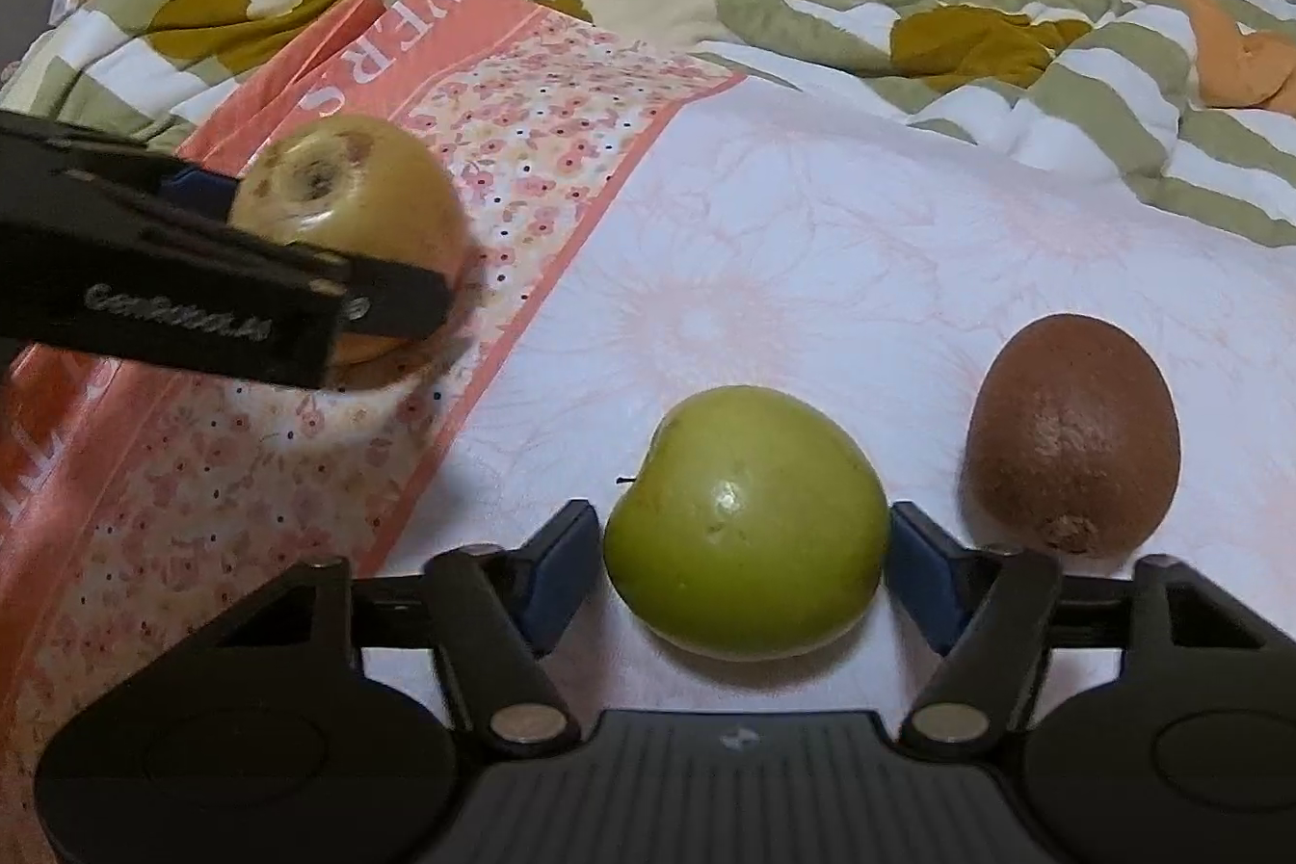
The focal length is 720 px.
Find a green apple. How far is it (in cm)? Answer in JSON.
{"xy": [745, 541], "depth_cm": 10.9}
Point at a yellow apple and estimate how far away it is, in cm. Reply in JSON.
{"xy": [349, 185], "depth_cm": 16.0}
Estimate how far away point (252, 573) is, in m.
0.155
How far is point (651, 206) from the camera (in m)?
0.227
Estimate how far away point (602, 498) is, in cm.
17.0
